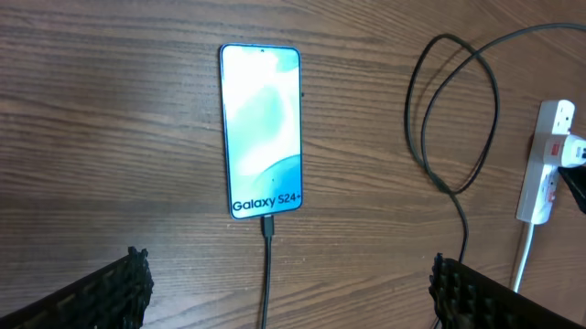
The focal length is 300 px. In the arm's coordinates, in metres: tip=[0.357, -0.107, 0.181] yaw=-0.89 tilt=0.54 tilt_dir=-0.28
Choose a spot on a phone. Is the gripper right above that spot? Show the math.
Phone: pixel (261, 68)
Spot straight below the gripper: (196, 171)
Error right in the image ~ 0.057 m
Error up in the image ~ 0.093 m
Image right, in the arm's axes = (cos(yaw), sin(yaw)) = (cos(-0.89), sin(-0.89)) = (0.629, -0.777)
Image up, in the arm's axes = (-sin(yaw), cos(yaw)) = (0.777, 0.629)
Move = error right * image right + error up * image up = 0.057 * (0.629, -0.777) + 0.093 * (0.777, 0.629) = (0.108, 0.014) m
Target = tip + move = (0.357, -0.107) + (0.108, 0.014) = (0.465, -0.093) m
Distance to move = sqrt(0.108**2 + 0.014**2) = 0.109 m
Lined up (within 0.02 m)? 0.109 >= 0.02, so no
